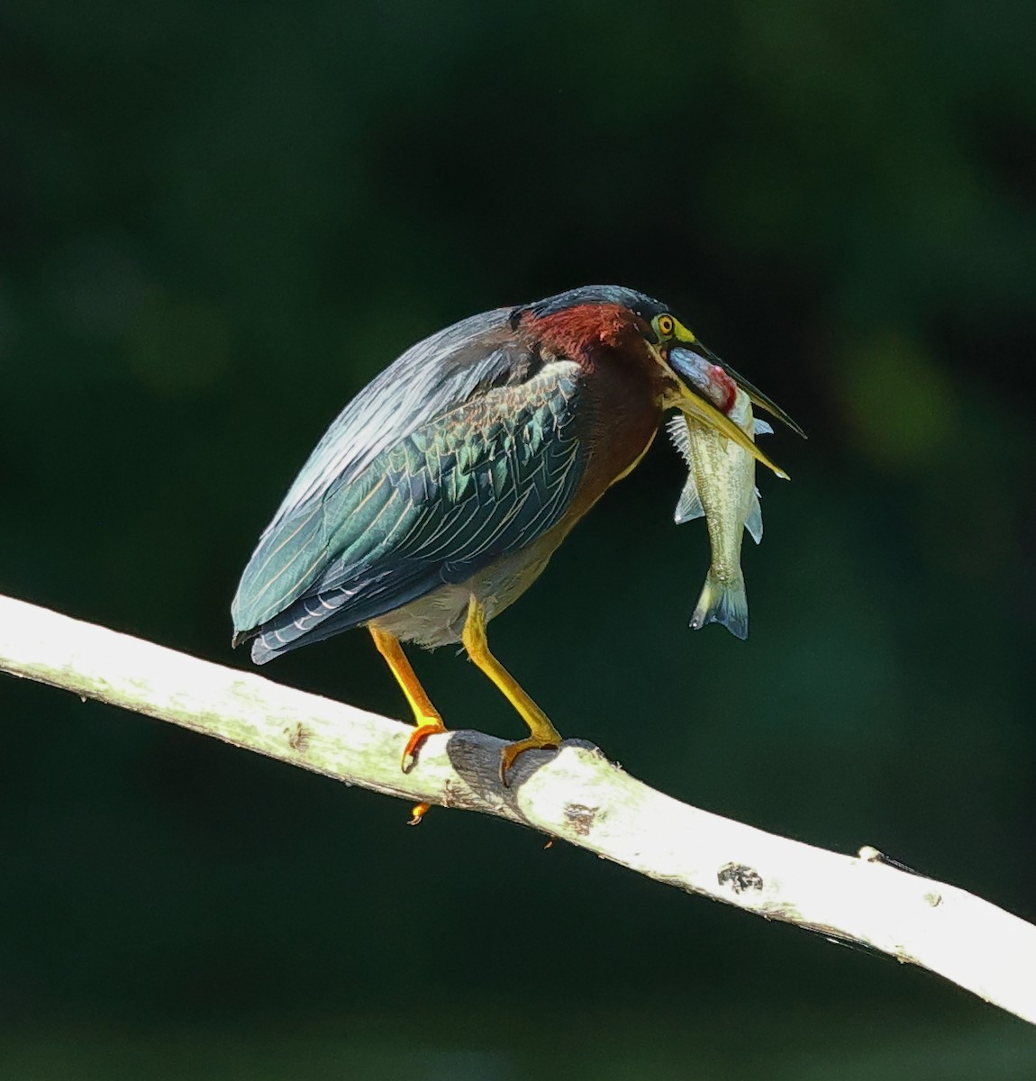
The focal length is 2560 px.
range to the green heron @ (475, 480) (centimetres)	111
